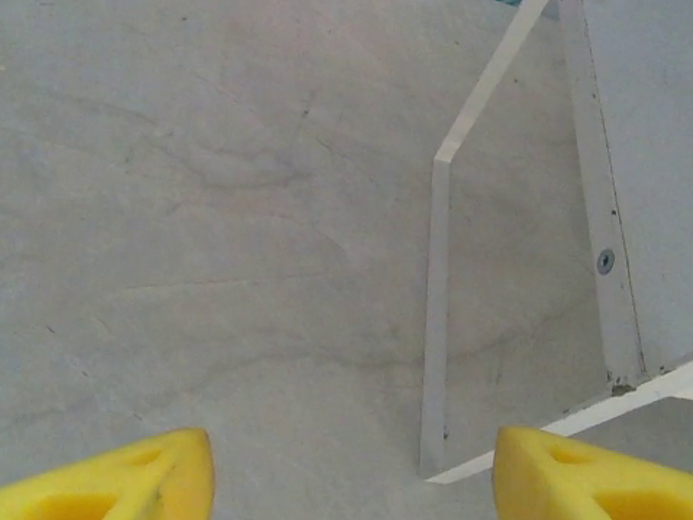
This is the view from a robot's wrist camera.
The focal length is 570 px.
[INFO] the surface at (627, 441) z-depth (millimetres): 312
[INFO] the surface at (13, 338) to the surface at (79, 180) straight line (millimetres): 93
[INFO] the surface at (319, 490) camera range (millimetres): 264
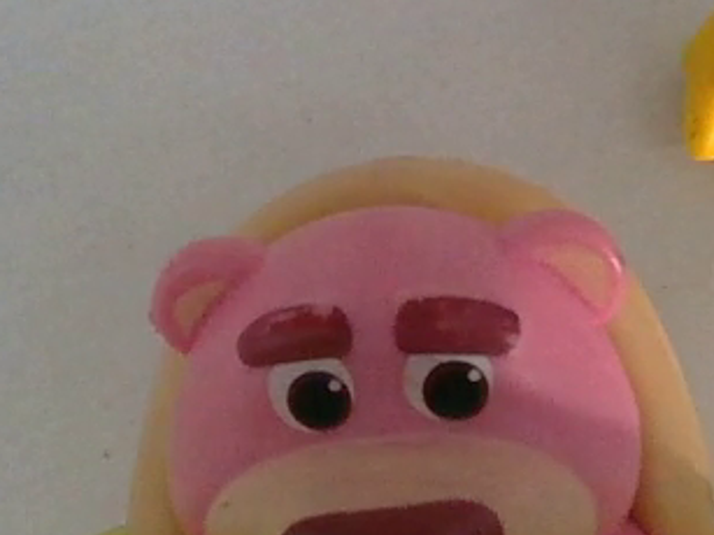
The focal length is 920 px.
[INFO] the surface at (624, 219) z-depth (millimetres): 121
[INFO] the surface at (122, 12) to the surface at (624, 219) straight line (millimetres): 84
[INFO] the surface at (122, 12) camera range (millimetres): 145
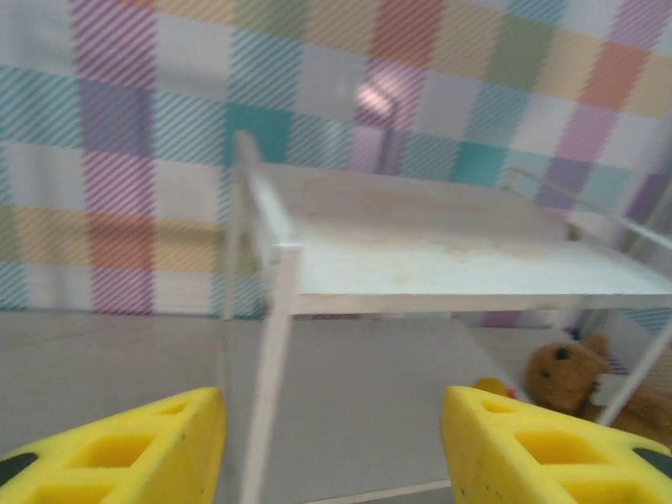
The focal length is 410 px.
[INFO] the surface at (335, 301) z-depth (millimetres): 196
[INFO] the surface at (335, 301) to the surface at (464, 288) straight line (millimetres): 76
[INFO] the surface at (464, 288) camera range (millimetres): 224
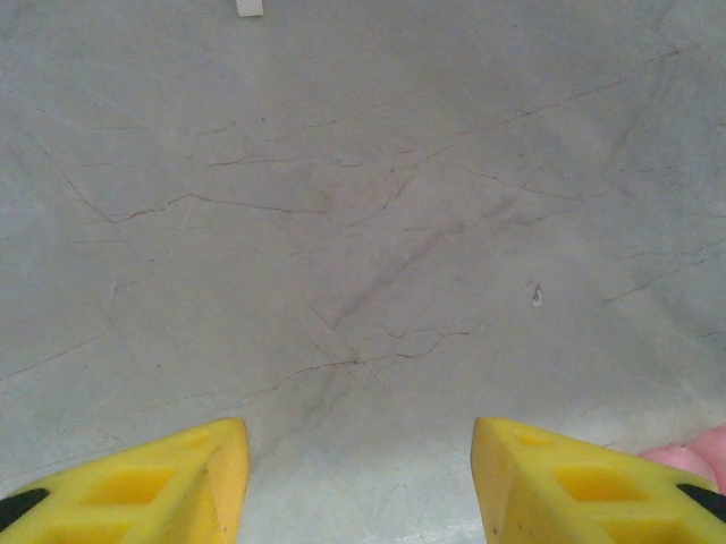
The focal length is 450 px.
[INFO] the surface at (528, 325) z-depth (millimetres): 201
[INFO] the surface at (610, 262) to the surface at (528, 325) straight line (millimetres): 53
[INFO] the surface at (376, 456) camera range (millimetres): 183
